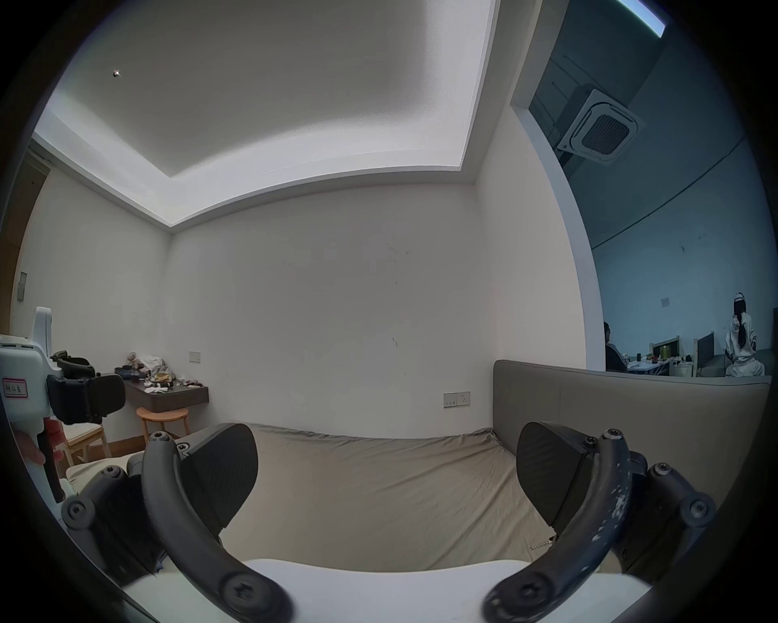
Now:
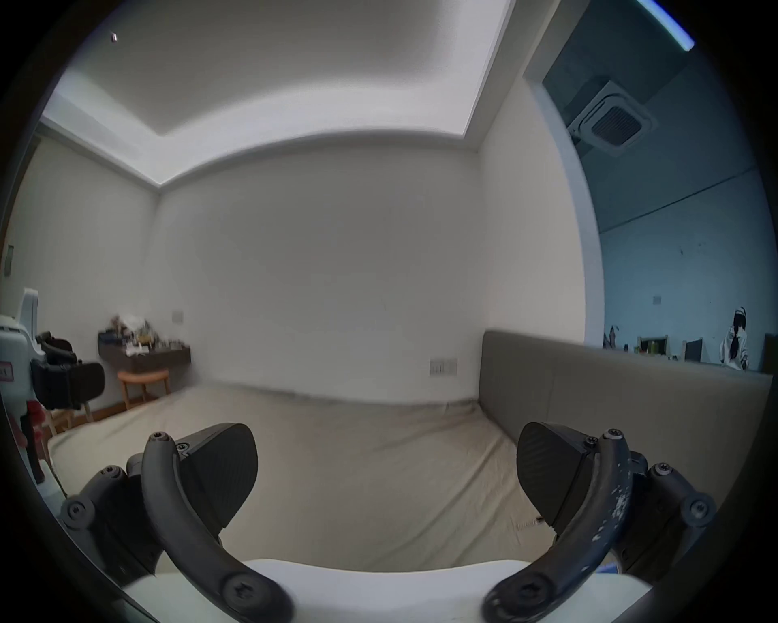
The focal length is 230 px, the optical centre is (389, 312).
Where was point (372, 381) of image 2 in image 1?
[388, 417]
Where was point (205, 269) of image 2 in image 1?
[220, 312]
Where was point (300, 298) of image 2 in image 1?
[314, 340]
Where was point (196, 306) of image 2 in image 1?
[212, 347]
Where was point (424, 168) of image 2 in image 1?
[425, 206]
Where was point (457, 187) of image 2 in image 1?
[458, 223]
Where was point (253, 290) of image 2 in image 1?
[268, 332]
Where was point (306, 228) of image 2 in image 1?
[316, 272]
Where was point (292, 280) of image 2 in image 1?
[305, 323]
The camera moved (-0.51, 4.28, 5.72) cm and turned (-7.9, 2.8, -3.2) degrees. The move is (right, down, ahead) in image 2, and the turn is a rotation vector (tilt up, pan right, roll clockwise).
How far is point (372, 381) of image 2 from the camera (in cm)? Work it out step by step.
In image 1: (388, 417)
Lens distortion: small
With the camera's turn undone = (388, 417) rotated by (7.9, -2.8, 3.2) degrees = (372, 380)
Shift in y = 380 - 381 = -1 px, too small to triangulate
Depth by eye ~ 141.6 cm
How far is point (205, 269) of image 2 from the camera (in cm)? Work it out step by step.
In image 1: (220, 312)
Lens distortion: too large to triangulate
Depth by eye ~ 145.3 cm
